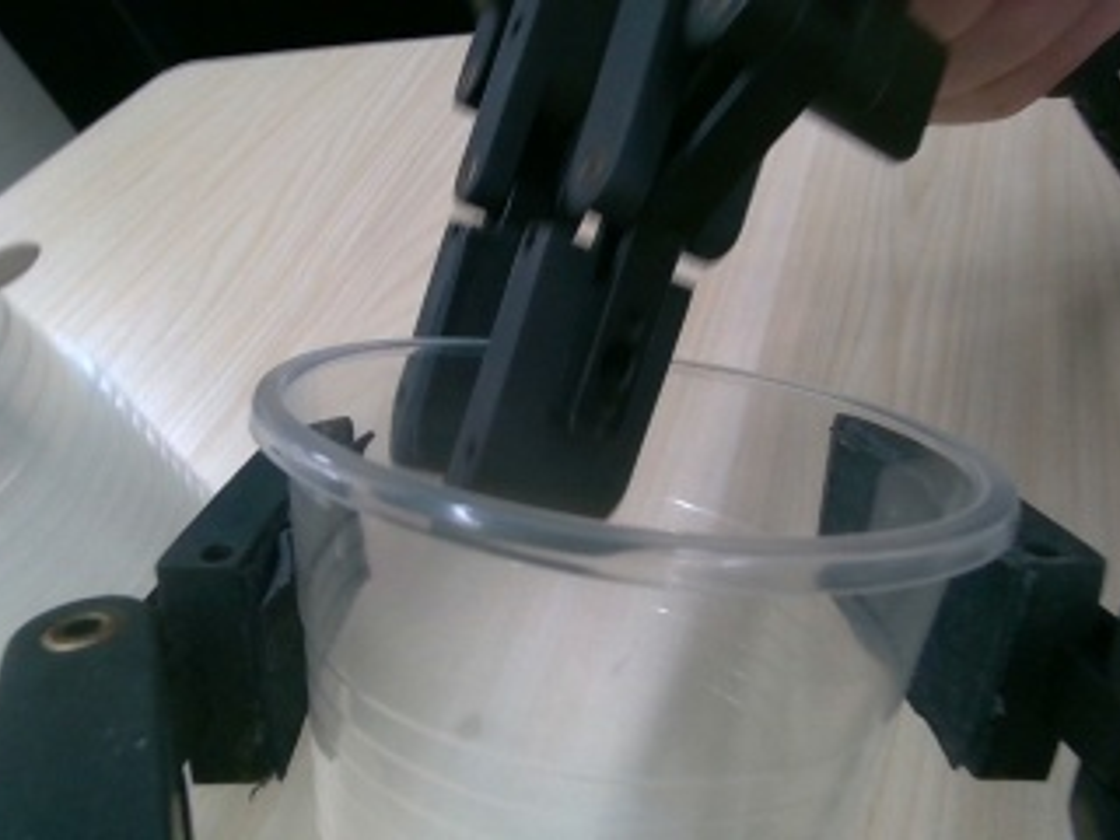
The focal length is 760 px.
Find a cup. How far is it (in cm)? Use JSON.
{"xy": [624, 673], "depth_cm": 5.8}
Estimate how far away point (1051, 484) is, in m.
0.189
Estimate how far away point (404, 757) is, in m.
0.067
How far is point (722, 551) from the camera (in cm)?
5.4
